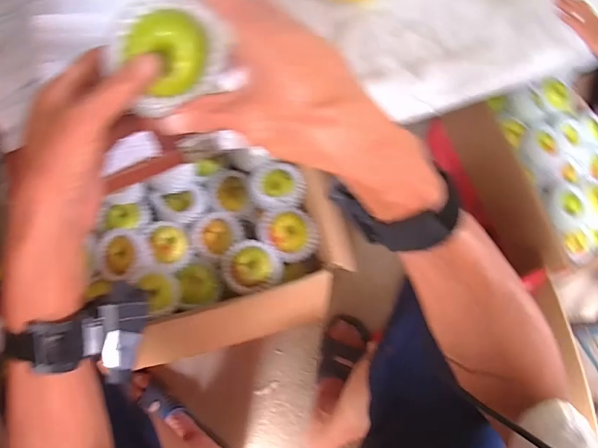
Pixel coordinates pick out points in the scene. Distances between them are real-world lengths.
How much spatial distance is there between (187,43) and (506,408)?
366mm

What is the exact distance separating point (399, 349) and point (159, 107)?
13.20 inches

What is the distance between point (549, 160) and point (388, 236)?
59.3 centimetres

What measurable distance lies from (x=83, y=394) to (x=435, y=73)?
1.676 ft

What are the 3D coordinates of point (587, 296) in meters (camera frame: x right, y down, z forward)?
(0.710, 0.161, 0.922)

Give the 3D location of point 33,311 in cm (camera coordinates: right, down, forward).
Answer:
(-16.5, 5.0, 23.7)

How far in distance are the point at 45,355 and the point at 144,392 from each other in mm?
545

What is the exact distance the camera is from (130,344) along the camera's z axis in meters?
0.28

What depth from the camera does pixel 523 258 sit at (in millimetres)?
754

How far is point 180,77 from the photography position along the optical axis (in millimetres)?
286

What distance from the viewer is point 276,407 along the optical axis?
2.551ft

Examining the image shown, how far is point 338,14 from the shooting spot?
0.53 meters

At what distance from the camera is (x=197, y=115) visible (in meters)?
0.27

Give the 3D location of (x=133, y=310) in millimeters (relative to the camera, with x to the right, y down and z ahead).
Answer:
(-109, 55, 274)

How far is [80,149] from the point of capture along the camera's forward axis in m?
0.23

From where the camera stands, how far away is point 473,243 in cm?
26.2

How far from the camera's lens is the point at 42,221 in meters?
0.23
